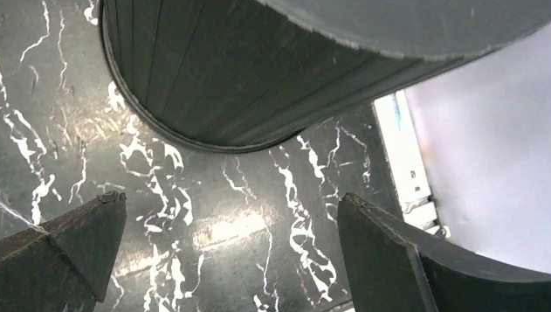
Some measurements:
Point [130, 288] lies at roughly 34 centimeters from the camera.
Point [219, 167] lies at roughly 36 centimeters from the camera.
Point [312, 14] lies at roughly 9 centimeters from the camera.
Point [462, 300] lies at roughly 7 centimeters from the camera.
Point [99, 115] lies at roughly 33 centimeters from the camera.
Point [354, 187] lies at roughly 41 centimeters from the camera.
